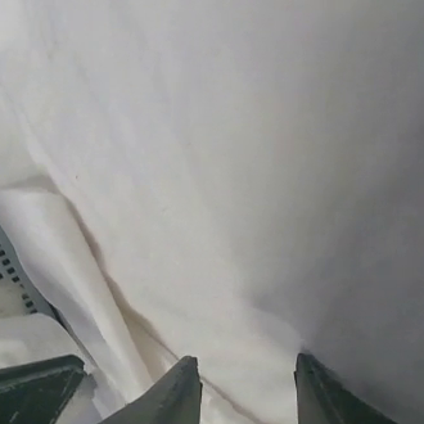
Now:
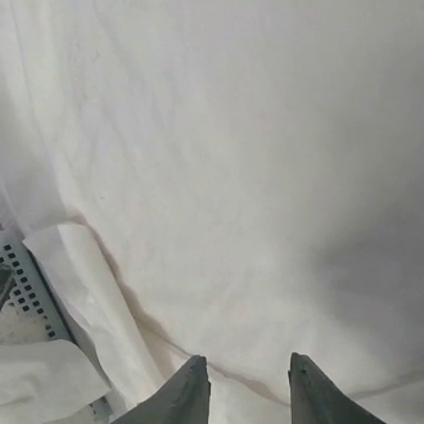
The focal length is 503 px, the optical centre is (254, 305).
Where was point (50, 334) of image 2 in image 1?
[28, 305]
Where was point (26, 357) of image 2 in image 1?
[0, 333]
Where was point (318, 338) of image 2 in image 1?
hidden
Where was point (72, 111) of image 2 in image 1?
[36, 59]
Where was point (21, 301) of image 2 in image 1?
out of view
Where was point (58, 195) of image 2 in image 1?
[26, 160]
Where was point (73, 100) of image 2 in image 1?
[37, 46]
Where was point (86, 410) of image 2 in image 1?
hidden
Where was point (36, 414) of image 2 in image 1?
hidden
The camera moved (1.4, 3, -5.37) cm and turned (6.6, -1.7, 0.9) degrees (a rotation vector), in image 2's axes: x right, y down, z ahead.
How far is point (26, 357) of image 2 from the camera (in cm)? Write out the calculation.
Same point in image 1: (0, 333)
Lens distortion: small
Without the rotation = (0, 333) rotated by (-6.6, 1.7, -0.9) degrees = (16, 395)
Shift in y = 395 - 357 = 38 px
Pixels from centre = 395 - 305 = 90 px
Depth = (focal length * move down - pixels from centre * move ahead) / shift = (503 * 3 - 90 * (-5.37)) / 38 = (1509 - (-483.3)) / 38 = 1992.3 / 38 = 52.4 cm
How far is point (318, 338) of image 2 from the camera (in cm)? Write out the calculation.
Same point in image 1: hidden, so can't triangulate
Estimated depth: about 17.3 cm
